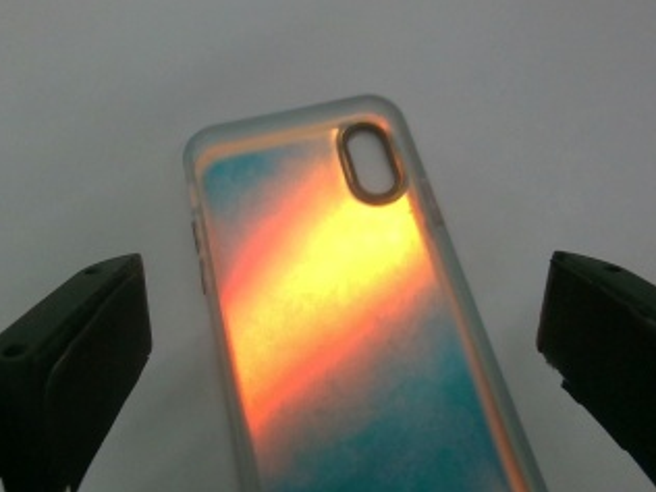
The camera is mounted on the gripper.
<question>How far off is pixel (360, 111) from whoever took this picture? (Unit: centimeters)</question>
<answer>about 16.6 cm</answer>
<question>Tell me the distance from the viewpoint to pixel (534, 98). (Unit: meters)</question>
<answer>about 0.175 m</answer>
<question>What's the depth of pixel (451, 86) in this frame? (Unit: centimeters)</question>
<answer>about 17.4 cm</answer>
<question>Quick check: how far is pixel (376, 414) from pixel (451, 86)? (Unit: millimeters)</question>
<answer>about 122 mm</answer>
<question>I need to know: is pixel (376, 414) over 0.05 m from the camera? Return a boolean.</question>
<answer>true</answer>
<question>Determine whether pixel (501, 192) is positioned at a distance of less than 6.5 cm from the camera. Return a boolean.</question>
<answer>false</answer>
